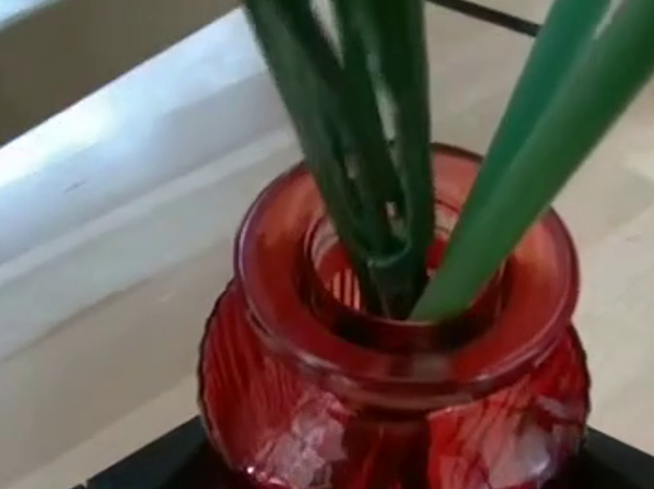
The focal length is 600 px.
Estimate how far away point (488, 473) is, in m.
0.074
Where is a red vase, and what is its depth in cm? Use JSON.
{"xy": [389, 412], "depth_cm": 7.1}
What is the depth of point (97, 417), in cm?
19.8
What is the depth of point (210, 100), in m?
0.299
